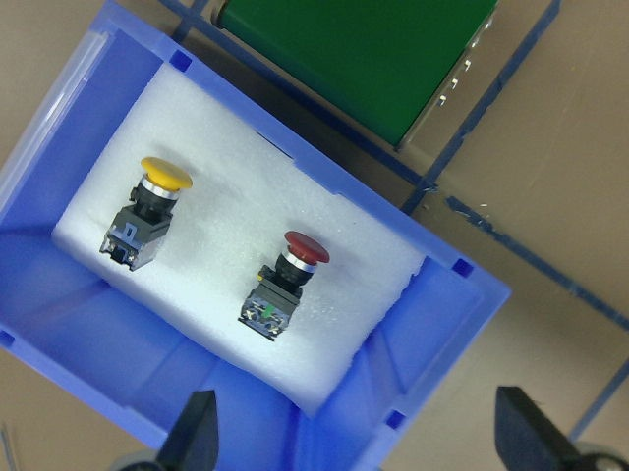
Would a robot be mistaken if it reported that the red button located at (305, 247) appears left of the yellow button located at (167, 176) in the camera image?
yes
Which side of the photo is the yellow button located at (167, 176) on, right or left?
left
